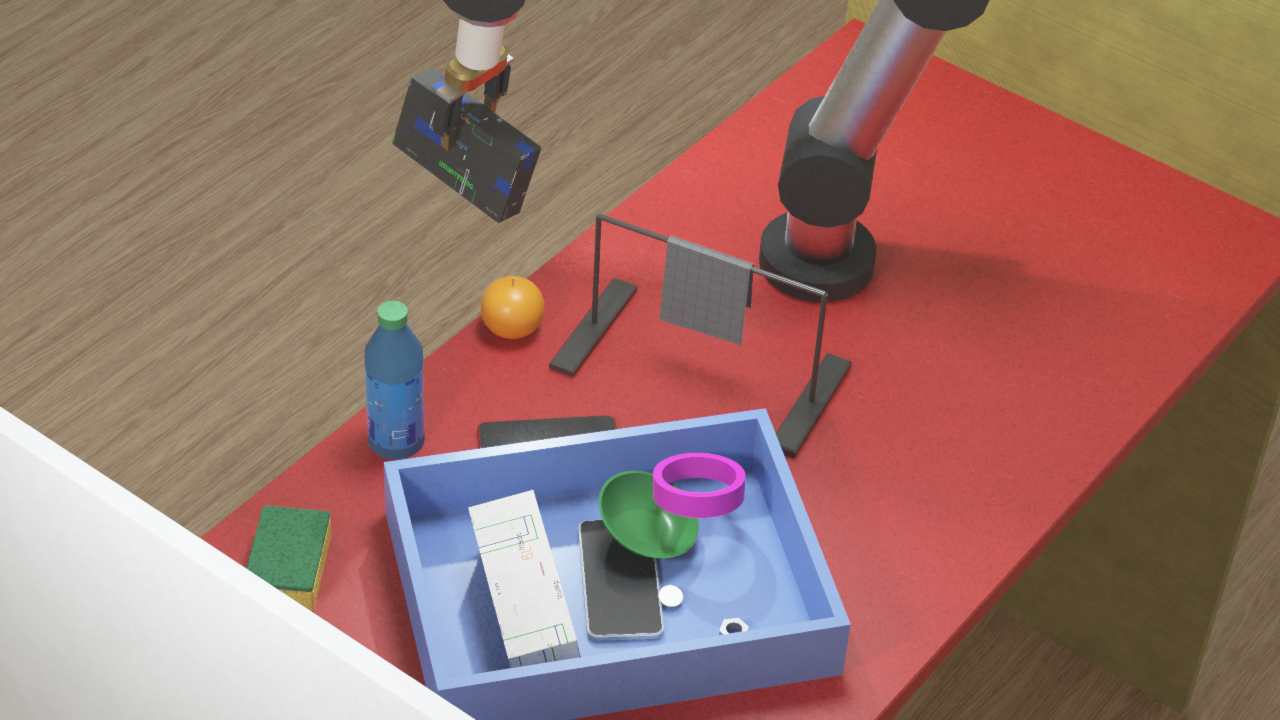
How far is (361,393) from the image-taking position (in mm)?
4014

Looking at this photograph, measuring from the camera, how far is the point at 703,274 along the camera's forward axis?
2.699 meters

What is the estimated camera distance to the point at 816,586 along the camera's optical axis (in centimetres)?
249.9

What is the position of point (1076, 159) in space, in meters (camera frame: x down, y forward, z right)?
(-0.243, 3.098, 0.529)

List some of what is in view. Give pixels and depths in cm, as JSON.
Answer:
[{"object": "box", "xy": [524, 581], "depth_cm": 246.1}, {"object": "sponge", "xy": [291, 551], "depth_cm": 253.1}]

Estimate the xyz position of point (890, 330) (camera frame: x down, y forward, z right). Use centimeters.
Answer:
(-3.3, 285.9, 28.0)

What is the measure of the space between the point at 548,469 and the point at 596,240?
0.275 m

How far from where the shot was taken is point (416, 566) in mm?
2472

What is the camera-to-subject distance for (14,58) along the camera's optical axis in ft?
15.086

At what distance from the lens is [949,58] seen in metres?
3.225

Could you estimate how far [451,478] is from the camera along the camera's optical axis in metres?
2.593

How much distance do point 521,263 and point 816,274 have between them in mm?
1442

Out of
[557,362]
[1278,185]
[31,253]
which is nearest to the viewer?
[557,362]

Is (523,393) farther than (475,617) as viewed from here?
Yes

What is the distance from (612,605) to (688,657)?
0.140 meters

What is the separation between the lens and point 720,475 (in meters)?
2.618

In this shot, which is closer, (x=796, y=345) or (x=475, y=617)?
(x=475, y=617)

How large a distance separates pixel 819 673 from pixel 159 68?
8.188 ft
